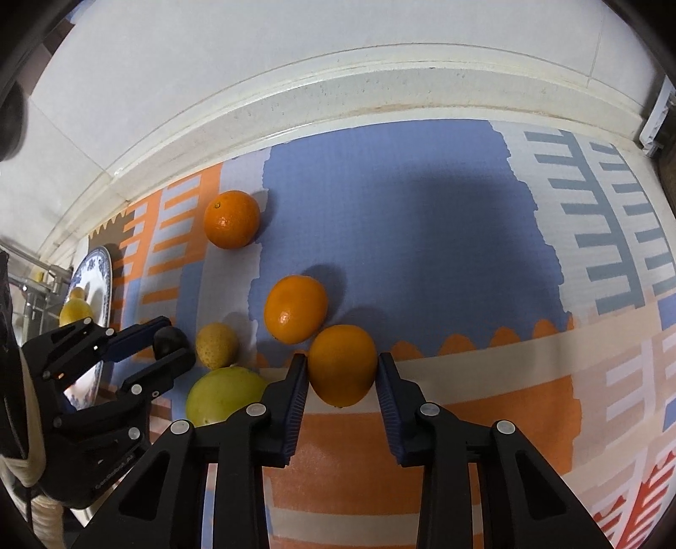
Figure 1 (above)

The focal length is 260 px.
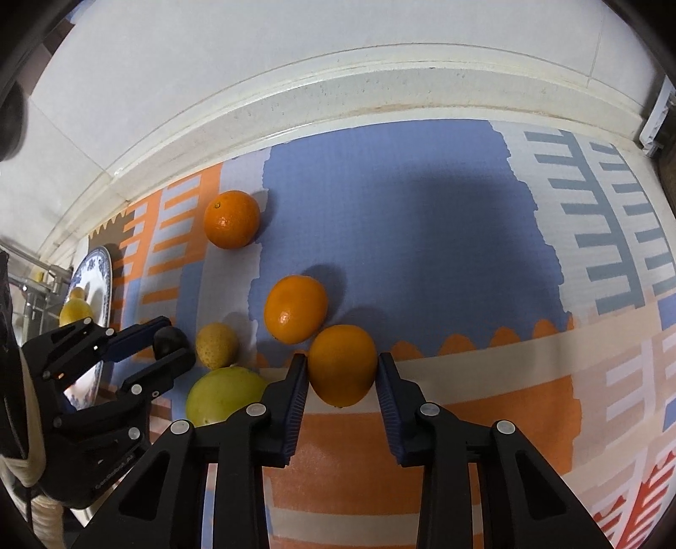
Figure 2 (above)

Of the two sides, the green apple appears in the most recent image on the left.
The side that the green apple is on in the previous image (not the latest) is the left.
